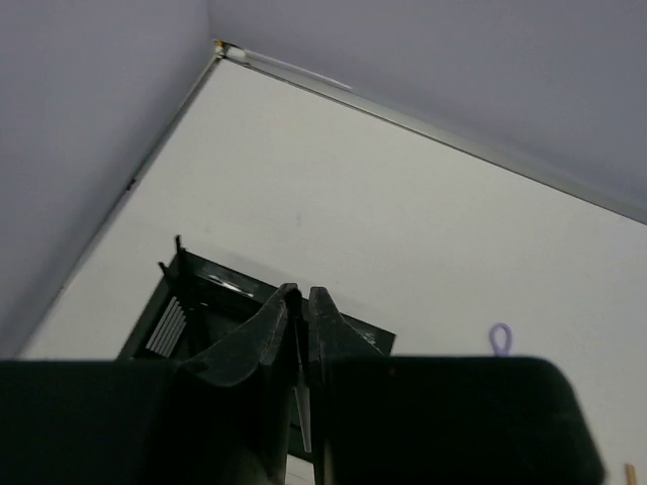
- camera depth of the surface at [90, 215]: 458 millimetres
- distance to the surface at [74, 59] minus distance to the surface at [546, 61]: -83 millimetres
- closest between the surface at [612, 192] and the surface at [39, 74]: the surface at [39, 74]
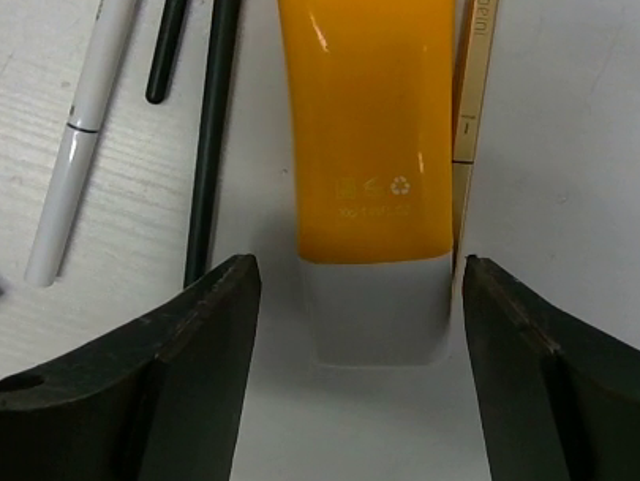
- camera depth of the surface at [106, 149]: 144 millimetres
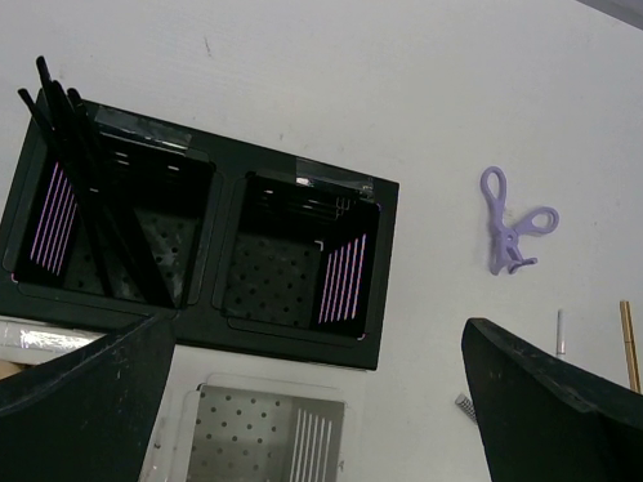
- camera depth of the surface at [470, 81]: 475 millimetres
